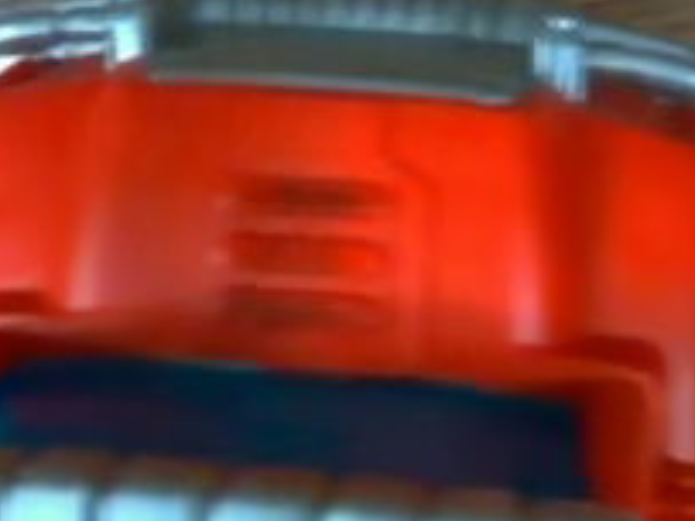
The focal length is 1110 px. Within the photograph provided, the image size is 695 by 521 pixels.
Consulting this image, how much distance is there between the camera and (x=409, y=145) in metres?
0.067

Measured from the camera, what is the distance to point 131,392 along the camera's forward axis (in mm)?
64

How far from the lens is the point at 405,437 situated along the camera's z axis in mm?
61

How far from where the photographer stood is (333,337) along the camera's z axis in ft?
0.212

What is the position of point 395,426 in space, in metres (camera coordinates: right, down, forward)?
(0.003, 0.009, 0.061)

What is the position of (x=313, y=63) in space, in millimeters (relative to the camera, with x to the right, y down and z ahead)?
(-2, -12, 71)

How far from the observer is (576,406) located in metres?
0.063

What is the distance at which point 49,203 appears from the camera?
69mm

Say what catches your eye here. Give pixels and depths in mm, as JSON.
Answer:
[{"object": "red toy truck", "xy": [340, 361], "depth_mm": 64}]

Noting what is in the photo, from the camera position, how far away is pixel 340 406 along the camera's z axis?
6.2cm

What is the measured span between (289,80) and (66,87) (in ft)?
0.047

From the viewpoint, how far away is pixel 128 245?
6.7 centimetres
